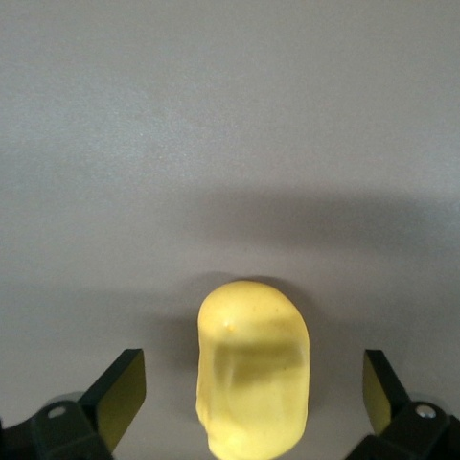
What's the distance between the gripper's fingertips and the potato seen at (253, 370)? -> 1.5 cm
